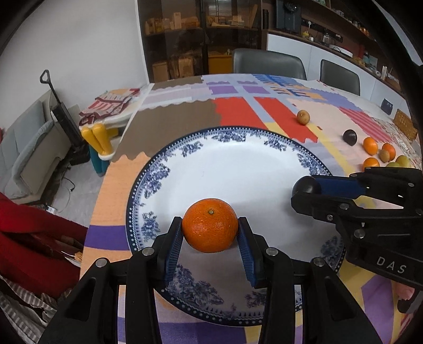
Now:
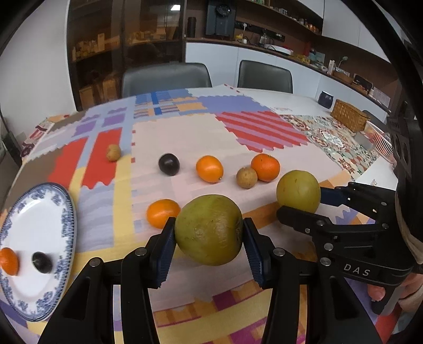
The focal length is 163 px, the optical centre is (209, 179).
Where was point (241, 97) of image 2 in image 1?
[337, 95]
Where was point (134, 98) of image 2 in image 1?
[252, 76]
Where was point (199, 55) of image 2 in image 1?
[279, 48]
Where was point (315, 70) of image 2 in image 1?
[370, 74]
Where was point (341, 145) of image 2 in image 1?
[406, 148]
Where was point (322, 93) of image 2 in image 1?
[384, 100]
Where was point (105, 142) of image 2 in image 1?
[273, 106]
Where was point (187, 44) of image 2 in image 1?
[268, 34]
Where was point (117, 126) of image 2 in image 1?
[268, 96]
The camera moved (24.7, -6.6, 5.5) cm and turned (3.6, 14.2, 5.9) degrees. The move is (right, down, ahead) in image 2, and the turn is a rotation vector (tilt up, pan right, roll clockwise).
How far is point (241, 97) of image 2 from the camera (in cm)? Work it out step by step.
Same point in image 1: (337, 95)
Lens distortion: too large to triangulate
Depth: about 50.7 cm
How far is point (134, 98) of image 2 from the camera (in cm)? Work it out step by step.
Same point in image 1: (252, 76)
Lens distortion: too large to triangulate
Depth: about 45.9 cm
